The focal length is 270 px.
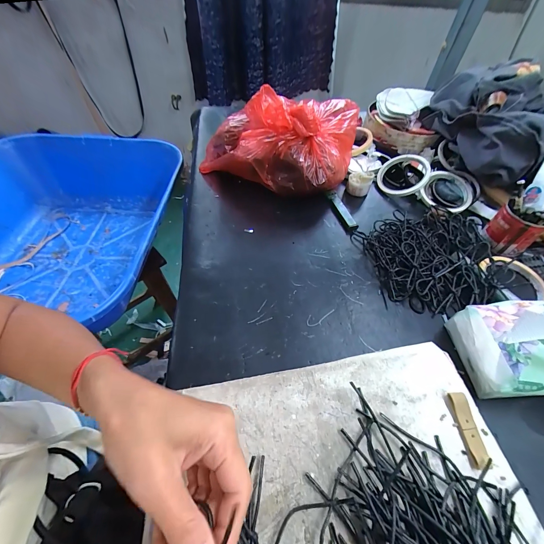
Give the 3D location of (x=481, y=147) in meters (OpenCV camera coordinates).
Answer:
(0.358, -0.212, 0.450)

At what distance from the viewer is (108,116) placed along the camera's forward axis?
1.416 meters

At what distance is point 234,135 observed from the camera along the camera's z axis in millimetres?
448

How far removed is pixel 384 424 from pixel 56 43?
1.782 meters

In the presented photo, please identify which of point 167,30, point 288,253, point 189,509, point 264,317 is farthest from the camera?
point 167,30

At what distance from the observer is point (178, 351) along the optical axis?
31.3 cm

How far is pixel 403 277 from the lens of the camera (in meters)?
0.370

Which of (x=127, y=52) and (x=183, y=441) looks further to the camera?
(x=127, y=52)

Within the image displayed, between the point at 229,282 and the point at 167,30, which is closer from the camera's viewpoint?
the point at 229,282

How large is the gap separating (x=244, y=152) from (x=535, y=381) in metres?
0.447

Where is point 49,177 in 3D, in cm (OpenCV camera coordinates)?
(-64.6, -27.6, 80.5)

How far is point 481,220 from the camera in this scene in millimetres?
464

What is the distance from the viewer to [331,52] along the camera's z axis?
1.078 m

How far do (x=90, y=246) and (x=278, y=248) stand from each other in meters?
0.592

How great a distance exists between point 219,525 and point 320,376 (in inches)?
5.85

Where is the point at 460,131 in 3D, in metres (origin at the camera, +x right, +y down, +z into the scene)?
(0.349, -0.259, 0.488)

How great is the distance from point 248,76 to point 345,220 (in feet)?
3.480

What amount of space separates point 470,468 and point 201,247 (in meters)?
0.389

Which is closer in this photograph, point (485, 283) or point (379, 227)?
point (485, 283)

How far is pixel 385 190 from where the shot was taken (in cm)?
50.2

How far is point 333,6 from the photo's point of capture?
0.966 meters

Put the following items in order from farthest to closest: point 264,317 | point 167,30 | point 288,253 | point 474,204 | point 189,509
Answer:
point 167,30 → point 474,204 → point 288,253 → point 264,317 → point 189,509

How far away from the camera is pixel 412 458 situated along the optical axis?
0.238m
